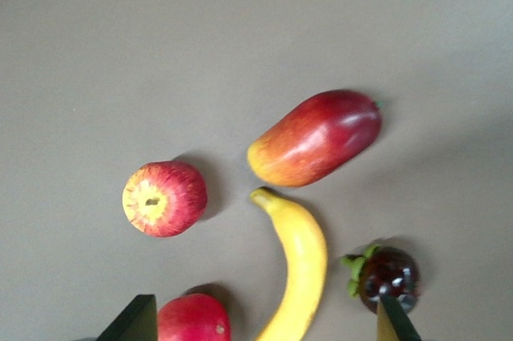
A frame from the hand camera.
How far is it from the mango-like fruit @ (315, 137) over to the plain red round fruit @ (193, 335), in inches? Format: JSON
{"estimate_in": 8.3}
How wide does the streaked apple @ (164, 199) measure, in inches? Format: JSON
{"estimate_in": 2.9}
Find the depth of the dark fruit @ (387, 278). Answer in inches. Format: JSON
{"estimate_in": 12.5}
